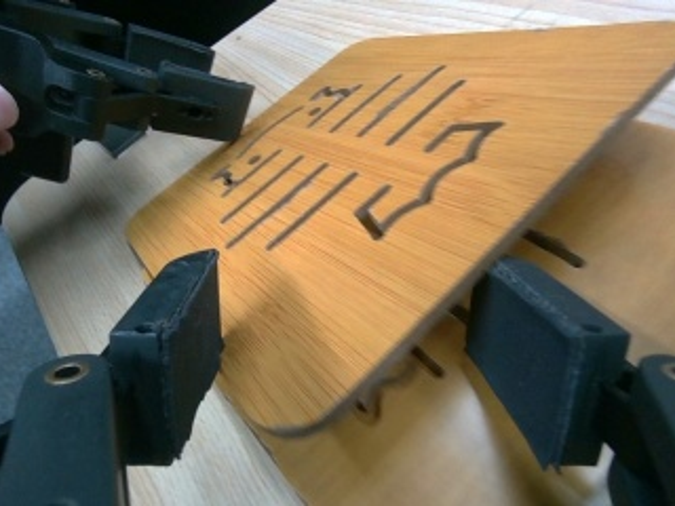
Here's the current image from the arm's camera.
Between the spot at pixel (17,230) and the top board located at (408,180), the greater distance from the camera belongs to the spot at pixel (17,230).
The distance between the lens and the spot at pixel (465,60) is 150 millimeters.
The distance separating the spot at pixel (317,121) and the top board located at (408,180) is roughly 64 millimeters.
In camera coordinates, the spot at pixel (359,391) has a depth of 82 millimeters.
The depth of the spot at pixel (534,431) is 76 millimeters.
The actual distance between the spot at pixel (465,60) and the spot at pixel (359,391) is close to 116 millimeters.
Of the spot at pixel (317,121) and the spot at pixel (566,237), the more distant from the viewpoint is the spot at pixel (317,121).
The depth of the spot at pixel (496,93) is 128 millimeters.
